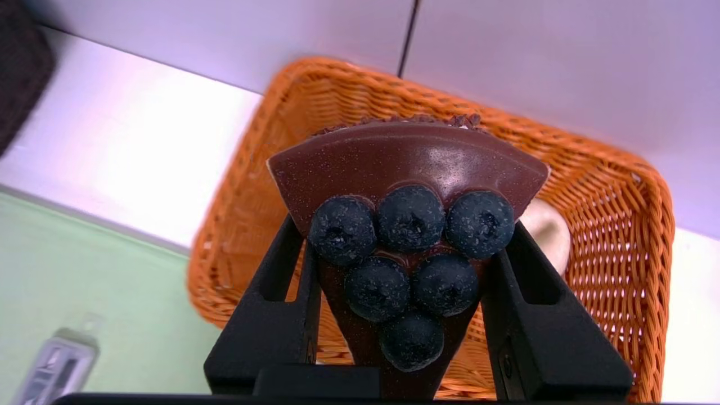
the point at (270, 73) camera range: 316 millimeters
the point at (280, 319) camera range: 83 millimeters
the point at (295, 38) camera range: 265 millimeters
